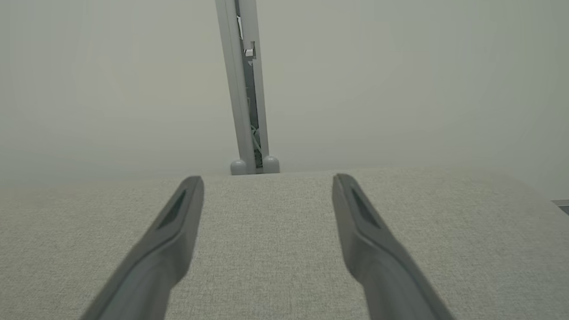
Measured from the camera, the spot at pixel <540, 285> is 266 mm away.
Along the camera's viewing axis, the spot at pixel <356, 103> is 694 mm out.
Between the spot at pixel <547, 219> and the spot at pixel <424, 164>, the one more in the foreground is the spot at pixel <547, 219>.
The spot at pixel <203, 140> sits 723 mm from the camera.
